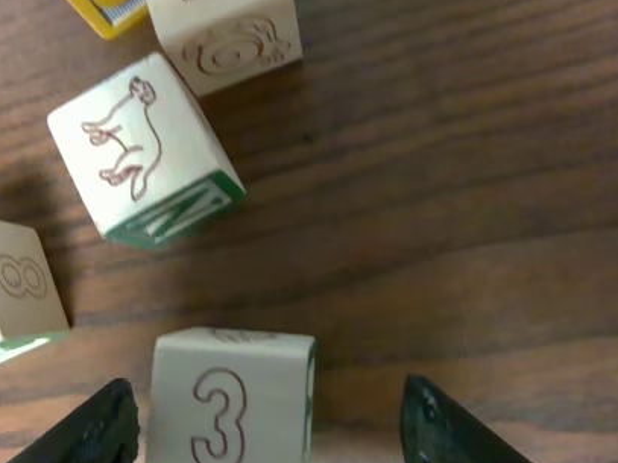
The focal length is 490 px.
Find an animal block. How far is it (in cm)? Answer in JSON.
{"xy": [228, 437], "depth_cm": 9.2}
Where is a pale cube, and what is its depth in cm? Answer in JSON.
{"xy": [222, 9], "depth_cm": 10.2}
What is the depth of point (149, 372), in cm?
12.7
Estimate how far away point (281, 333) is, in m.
0.123
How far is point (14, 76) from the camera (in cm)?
14.3
